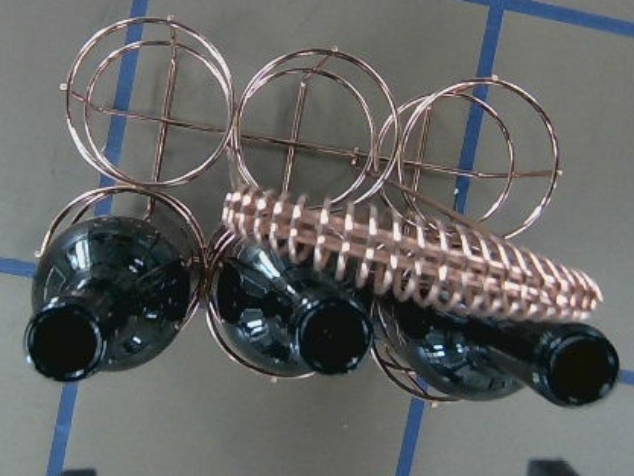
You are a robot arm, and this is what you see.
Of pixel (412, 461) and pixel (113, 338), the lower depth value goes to pixel (113, 338).
